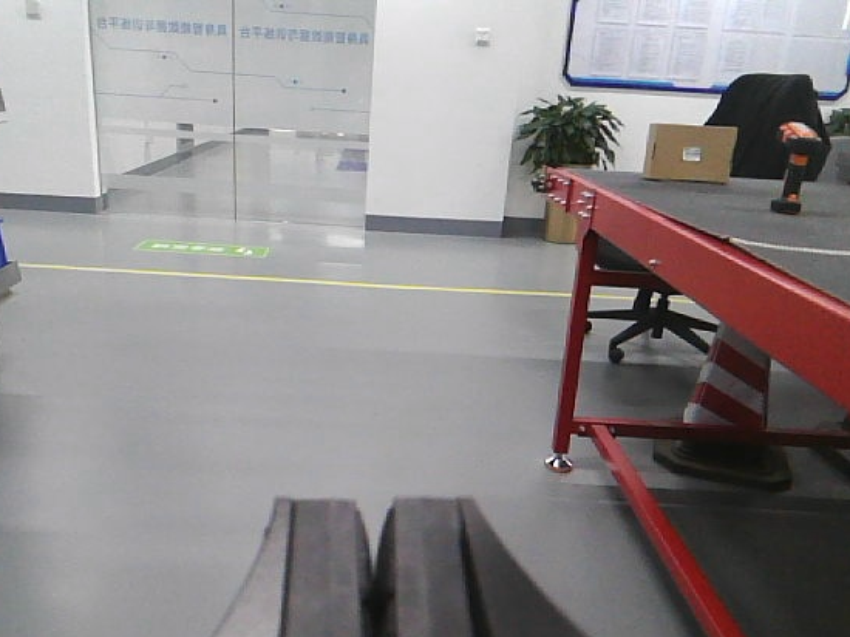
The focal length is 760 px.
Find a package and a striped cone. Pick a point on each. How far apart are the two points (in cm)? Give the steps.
Package: at (680, 153), depth ~ 210.8 cm
Striped cone: at (733, 382), depth ~ 207.6 cm
Offset in the image plane ~ 64.3 cm
Depth offset = 210.8 - 207.6 = 3.2 cm
Total distance = sqrt(offset in the image plane**2 + depth offset**2) = sqrt(64.3**2 + 3.2**2) = 64.4 cm
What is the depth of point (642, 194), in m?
1.867
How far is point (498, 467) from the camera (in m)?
2.096
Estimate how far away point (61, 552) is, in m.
1.629
